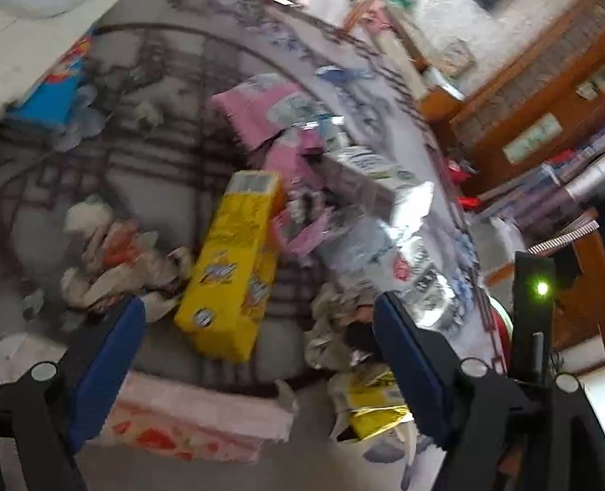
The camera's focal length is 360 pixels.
1. If you measured from the camera, how much farther would the spot at (412, 58) be than the spot at (389, 138)? Reply in plain English.
Approximately 2.089 m.
2. I'd like the distance from the camera to the spot at (382, 162). Reply in plain English.
It's 0.357 m away.
3. Is it the case that the spot at (212, 10) lies farther from the camera than the spot at (105, 362)? Return a boolean.
true
